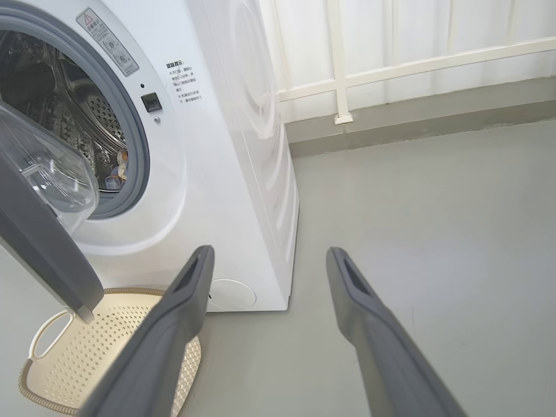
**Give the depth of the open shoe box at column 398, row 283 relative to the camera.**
not visible

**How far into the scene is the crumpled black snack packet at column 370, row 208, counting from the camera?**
can't see any crumpled black snack packet

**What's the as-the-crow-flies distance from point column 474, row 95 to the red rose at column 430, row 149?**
not found

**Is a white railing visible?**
yes

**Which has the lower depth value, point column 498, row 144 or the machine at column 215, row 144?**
the machine at column 215, row 144

